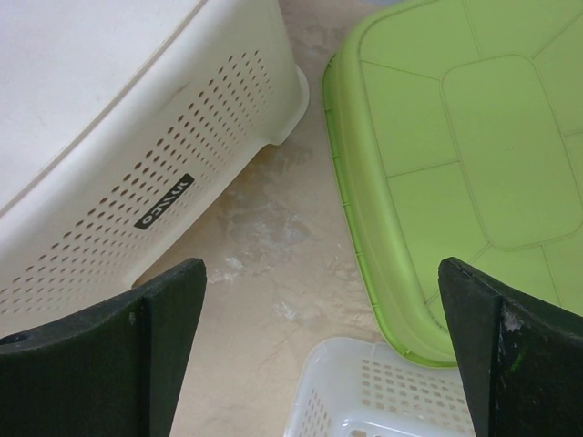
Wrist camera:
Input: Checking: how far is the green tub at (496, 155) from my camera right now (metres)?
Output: 0.309 m or so.
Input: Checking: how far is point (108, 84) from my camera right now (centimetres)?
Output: 23.0 cm or so.
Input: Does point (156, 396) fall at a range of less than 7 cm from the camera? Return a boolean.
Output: False
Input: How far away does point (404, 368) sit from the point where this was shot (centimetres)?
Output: Approximately 36.8 cm.
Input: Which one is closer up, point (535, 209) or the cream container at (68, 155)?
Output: The cream container at (68, 155) is the nearer one.
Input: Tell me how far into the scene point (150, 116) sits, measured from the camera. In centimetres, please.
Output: Depth: 23.6 cm.
